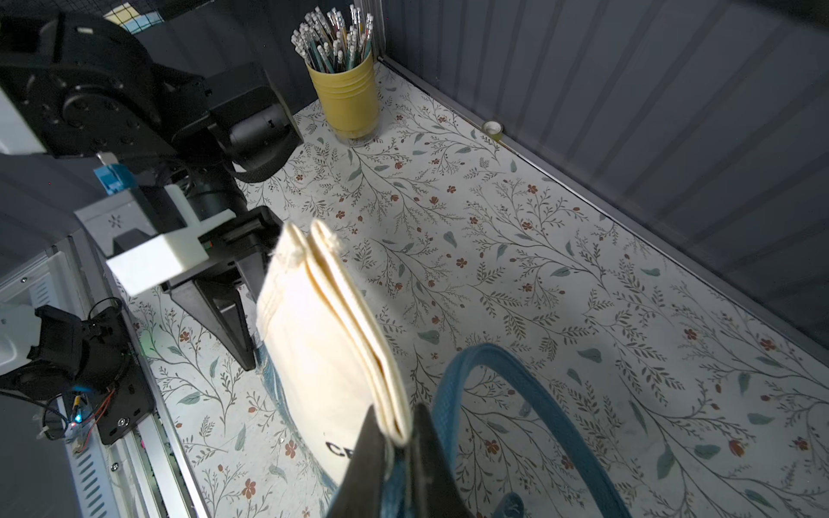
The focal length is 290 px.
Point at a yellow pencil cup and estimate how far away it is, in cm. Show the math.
Location: (346, 90)
Opposite edges: (342, 72), (353, 139)
Size in pixels = √((353 − 342)² + (139 − 72)²) = 68 px
Actual size ≈ 12.4 cm
Distance from the camera = focal length × actual size / size in pixels = 290 × 12.4 / 68 = 52.9 cm
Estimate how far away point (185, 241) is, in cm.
15.3
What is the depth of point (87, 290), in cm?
51.3
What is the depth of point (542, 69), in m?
0.485
